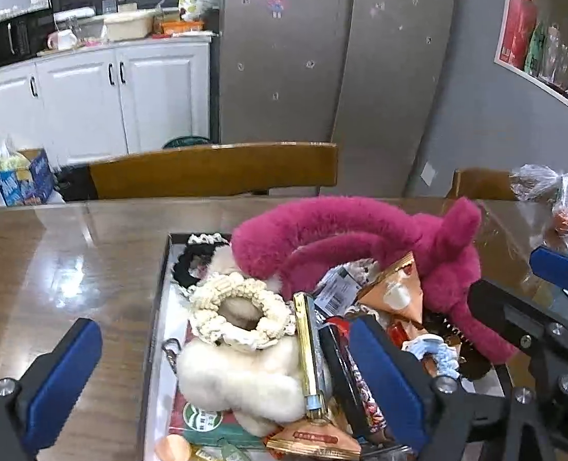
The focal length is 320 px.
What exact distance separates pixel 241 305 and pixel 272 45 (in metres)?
1.006

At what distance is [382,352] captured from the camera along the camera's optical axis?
0.309 ft

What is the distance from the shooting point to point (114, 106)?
4.321ft

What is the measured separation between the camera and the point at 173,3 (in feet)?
4.308

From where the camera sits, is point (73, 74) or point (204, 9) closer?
point (73, 74)

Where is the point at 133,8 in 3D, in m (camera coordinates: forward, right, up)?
(1.144, -0.685, 1.111)

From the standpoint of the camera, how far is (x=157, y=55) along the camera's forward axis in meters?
1.213

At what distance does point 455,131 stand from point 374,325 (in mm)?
1347

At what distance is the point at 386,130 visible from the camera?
1257mm

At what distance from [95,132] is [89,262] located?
1429 mm

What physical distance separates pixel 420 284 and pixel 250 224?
0.472ft

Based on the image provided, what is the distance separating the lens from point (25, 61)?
3.236 feet

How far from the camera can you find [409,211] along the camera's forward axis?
1.470 ft

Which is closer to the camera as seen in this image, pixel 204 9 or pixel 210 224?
pixel 210 224

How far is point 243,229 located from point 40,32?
1.752 m

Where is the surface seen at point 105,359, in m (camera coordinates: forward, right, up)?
(0.222, -0.148, -0.113)

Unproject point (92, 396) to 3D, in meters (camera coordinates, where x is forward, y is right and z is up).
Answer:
(0.195, -0.149, -0.137)

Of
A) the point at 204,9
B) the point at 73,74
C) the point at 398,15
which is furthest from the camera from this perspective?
the point at 204,9

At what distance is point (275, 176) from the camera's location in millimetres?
508

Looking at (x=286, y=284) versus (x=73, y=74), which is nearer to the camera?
(x=286, y=284)

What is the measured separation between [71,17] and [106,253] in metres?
1.686

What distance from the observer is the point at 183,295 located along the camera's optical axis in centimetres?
27.7

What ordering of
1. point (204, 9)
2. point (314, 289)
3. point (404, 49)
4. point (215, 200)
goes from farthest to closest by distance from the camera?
point (204, 9) > point (404, 49) > point (215, 200) > point (314, 289)
